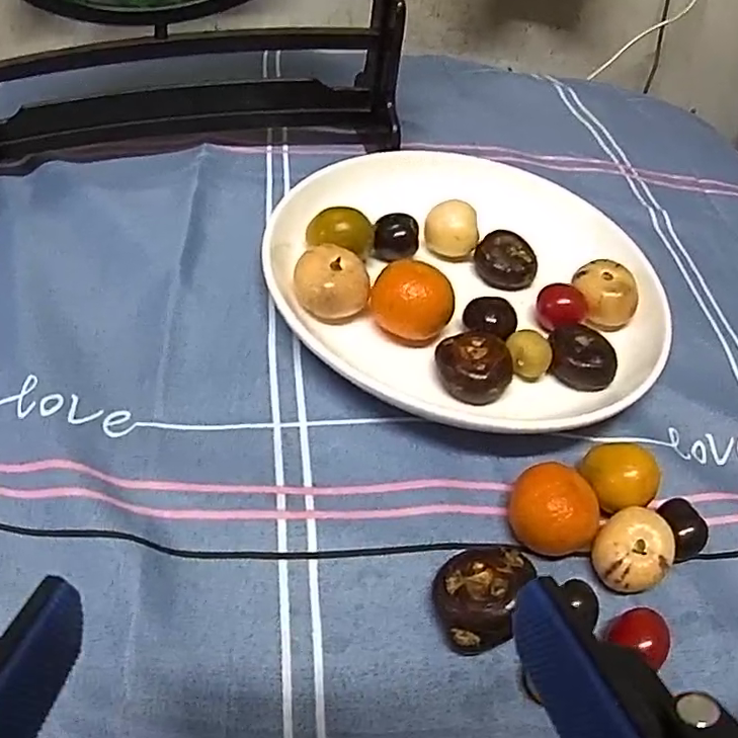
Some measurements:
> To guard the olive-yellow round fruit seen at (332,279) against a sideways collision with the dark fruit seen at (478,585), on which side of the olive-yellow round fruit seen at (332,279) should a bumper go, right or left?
right
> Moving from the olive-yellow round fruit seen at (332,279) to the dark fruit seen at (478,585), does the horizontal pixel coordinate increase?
yes
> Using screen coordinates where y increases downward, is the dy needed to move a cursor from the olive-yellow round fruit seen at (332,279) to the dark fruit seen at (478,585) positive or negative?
positive
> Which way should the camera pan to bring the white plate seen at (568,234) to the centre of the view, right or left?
right
